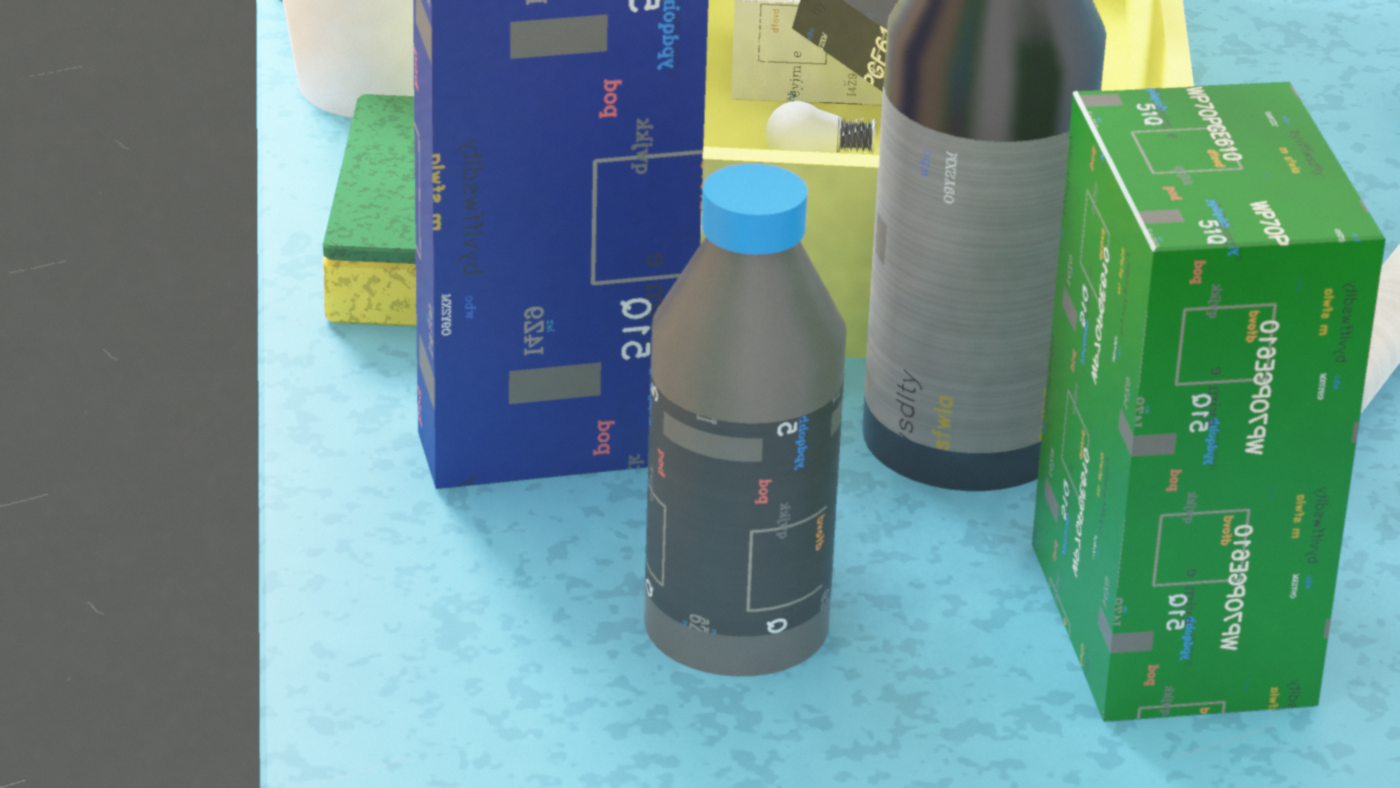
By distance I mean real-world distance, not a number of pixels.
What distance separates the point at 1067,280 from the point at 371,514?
0.784 feet

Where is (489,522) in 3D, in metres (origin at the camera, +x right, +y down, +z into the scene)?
(-0.067, 0.041, 1.232)

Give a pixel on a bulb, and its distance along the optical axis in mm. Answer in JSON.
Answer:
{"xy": [816, 131], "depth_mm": 1419}

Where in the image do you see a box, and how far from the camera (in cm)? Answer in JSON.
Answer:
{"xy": [1202, 397], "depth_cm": 109.3}

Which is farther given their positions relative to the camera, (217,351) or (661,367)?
(217,351)

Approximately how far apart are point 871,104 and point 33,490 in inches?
46.26

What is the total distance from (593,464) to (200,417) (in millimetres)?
1380

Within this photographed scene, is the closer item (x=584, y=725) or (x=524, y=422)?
(x=584, y=725)

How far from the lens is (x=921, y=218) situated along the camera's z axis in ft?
3.968

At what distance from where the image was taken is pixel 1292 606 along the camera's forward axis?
1.139m

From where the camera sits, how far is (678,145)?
119.8 centimetres

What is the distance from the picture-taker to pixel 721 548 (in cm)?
114.2

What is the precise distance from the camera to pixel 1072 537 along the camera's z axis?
1.175 meters

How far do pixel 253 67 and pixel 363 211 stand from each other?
1.724 m

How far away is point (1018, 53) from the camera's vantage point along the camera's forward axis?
1.174m

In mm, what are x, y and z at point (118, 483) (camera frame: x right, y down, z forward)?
(-382, 59, 2531)

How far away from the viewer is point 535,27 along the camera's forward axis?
116.5 cm

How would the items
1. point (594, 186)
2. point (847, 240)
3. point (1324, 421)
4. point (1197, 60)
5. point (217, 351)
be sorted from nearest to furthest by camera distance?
point (1324, 421), point (594, 186), point (847, 240), point (1197, 60), point (217, 351)

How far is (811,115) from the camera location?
4.658 ft
